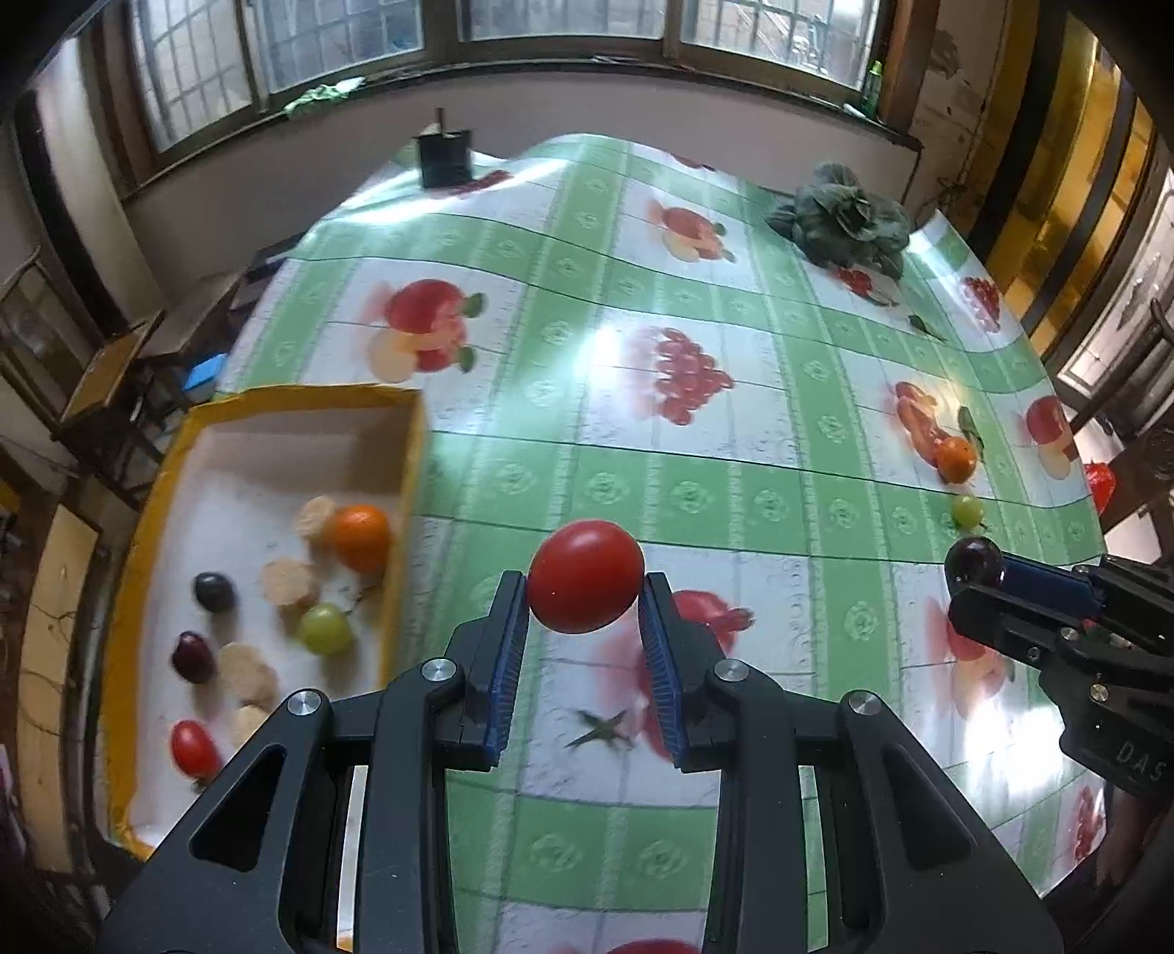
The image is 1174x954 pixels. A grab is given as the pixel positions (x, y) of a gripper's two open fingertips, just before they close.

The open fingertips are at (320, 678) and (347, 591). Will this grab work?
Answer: Yes

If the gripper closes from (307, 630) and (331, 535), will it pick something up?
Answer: No

